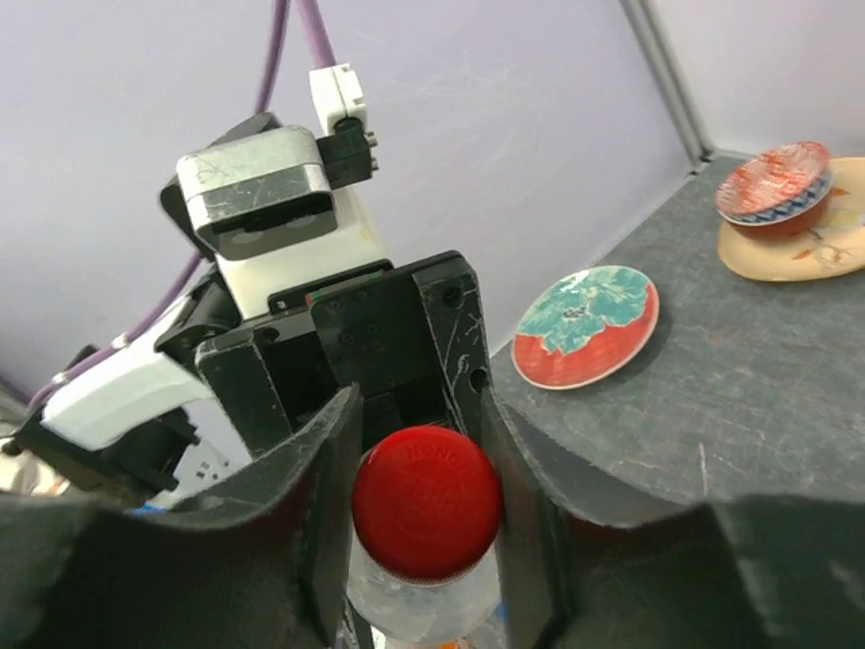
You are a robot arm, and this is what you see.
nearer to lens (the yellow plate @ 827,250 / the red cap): the red cap
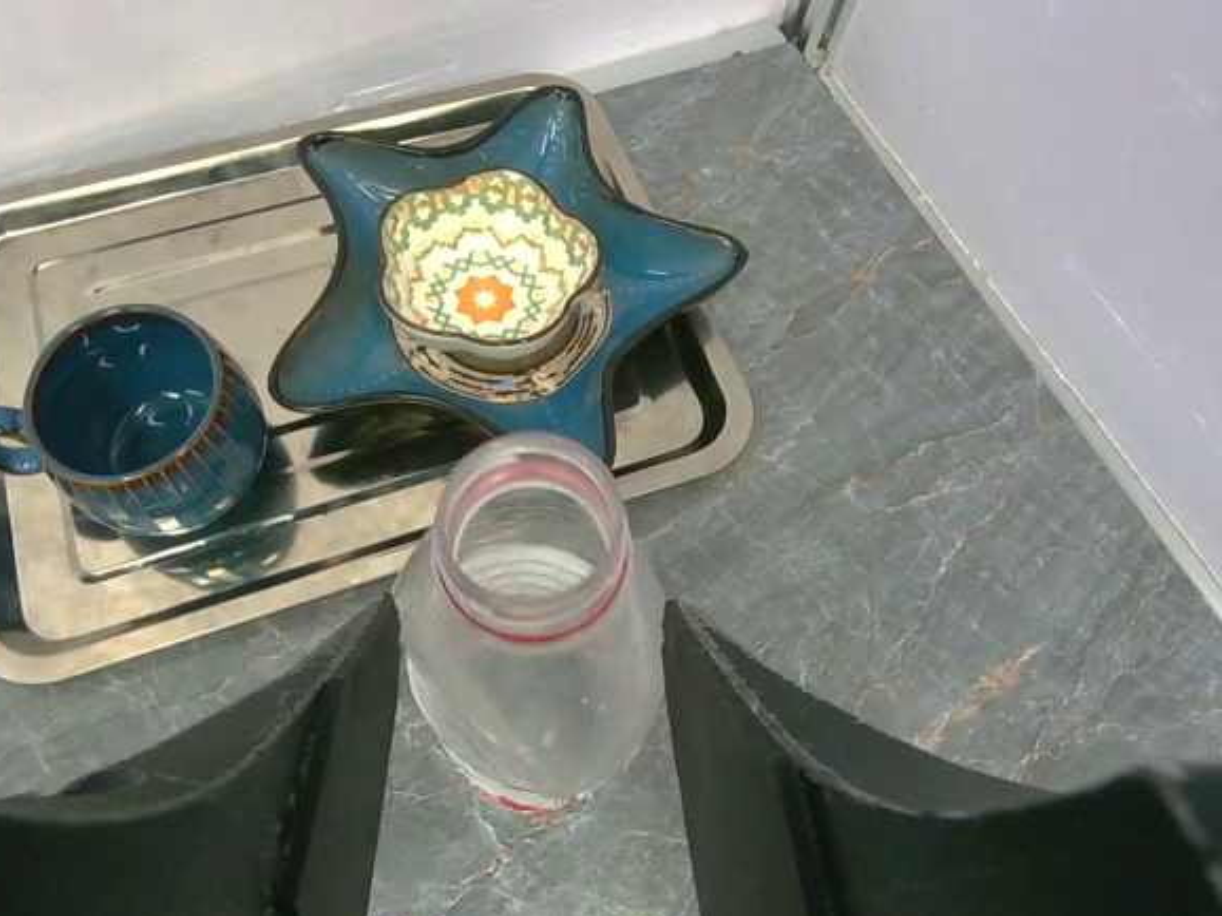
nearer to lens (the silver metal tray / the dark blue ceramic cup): the dark blue ceramic cup
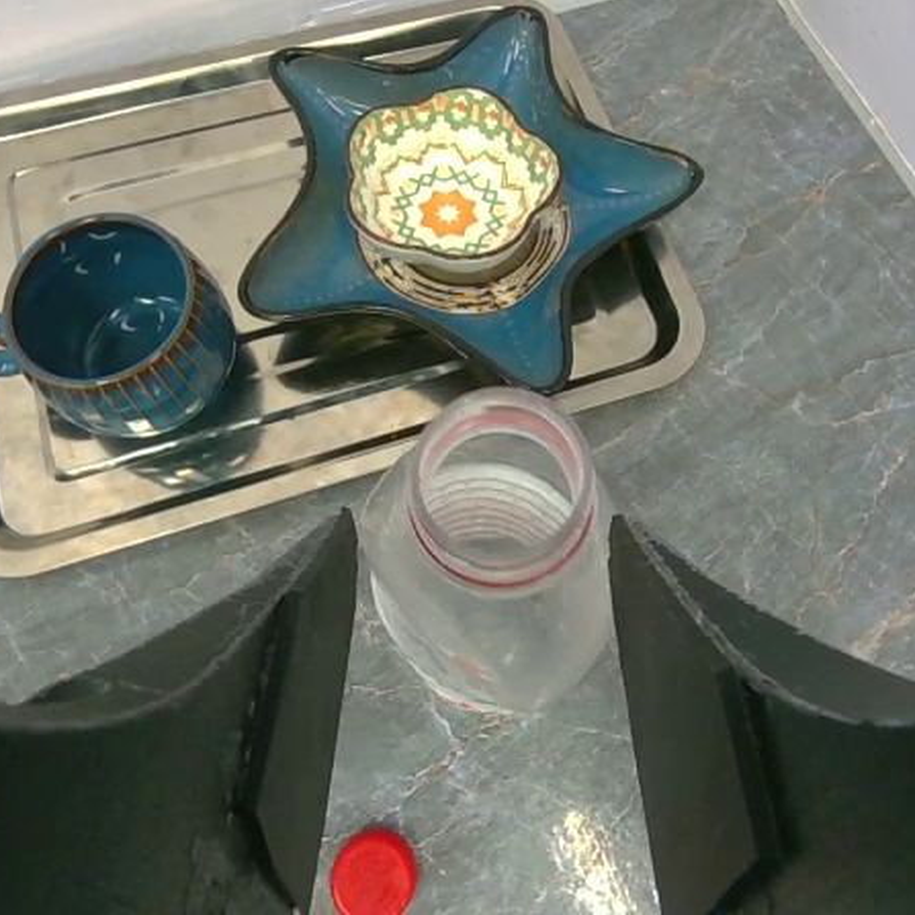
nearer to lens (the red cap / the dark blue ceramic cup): the red cap
